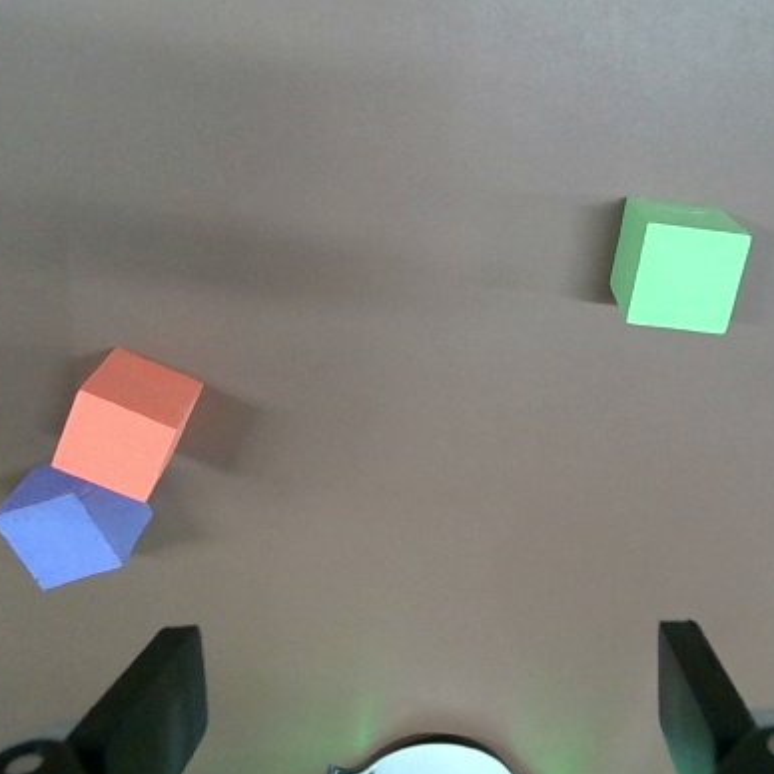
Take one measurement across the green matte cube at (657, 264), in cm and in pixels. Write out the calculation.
Actual span ≈ 7.8 cm
Endpoints: (612, 257), (742, 277)
Apparent span = √((742 - 612)² + (277 - 257)²) = 132 px
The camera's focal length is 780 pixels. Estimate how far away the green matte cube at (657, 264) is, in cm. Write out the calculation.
Depth = focal length × actual span / apparent span = 780 × 7.8 / 132 = 46.1 cm
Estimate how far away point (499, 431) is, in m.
0.537
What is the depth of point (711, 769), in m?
0.115
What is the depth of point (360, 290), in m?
0.491
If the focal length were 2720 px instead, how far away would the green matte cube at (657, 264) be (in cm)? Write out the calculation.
Depth = focal length × actual span / apparent span = 2720 × 7.8 / 132 = 160.7 cm
